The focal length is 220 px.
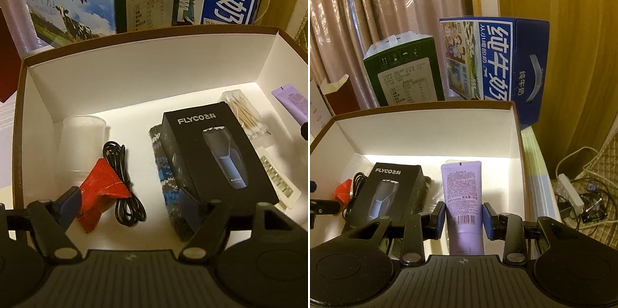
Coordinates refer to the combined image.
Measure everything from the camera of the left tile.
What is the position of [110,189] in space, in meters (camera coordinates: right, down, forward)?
(-0.042, 0.035, 0.209)

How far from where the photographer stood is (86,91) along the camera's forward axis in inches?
9.80

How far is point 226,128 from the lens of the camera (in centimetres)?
21.9

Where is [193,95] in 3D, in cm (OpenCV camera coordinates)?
(6.0, -8.6, 31.5)

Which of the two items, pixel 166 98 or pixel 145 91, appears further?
pixel 166 98

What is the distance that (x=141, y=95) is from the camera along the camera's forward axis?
0.288 m

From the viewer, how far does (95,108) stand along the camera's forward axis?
281 millimetres

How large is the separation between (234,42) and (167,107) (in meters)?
0.132

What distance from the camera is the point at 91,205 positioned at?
0.683ft

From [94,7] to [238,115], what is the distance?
23.2 centimetres

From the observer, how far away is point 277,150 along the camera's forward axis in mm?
282

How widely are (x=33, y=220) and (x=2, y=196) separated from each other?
208mm

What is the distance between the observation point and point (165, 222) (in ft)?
0.759

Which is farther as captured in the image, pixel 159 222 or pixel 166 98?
pixel 166 98

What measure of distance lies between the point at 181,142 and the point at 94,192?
0.316 feet

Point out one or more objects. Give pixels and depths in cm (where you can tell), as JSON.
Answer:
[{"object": "coiled black cable", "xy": [128, 206]}, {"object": "blister strip", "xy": [280, 179], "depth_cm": 23.6}, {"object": "black FLYCO shaver carton", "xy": [216, 156], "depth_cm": 20.0}, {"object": "red snack packet", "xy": [104, 186], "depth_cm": 21.0}, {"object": "frosted plastic cup", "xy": [82, 146], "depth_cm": 26.2}]

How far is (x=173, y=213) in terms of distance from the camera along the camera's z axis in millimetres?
220

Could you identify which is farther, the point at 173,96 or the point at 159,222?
the point at 173,96
